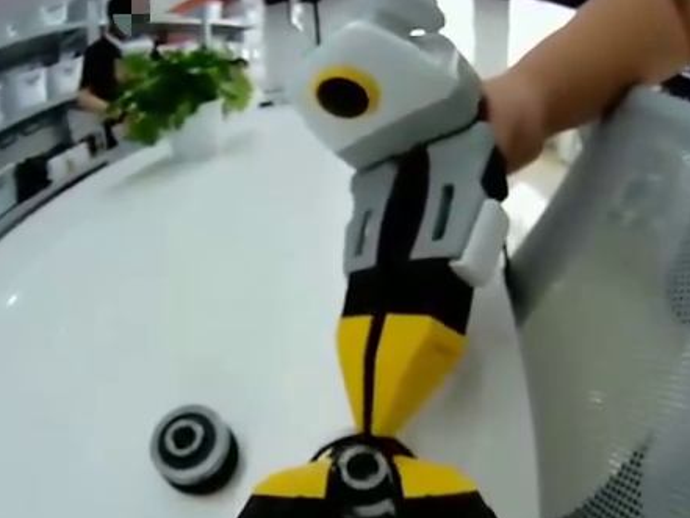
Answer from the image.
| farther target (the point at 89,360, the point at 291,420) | the point at 89,360 |
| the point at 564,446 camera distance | 14cm |
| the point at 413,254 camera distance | 12cm |
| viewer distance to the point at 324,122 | 14cm |
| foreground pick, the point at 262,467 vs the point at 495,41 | the point at 262,467 |
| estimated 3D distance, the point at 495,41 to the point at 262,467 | 535cm |
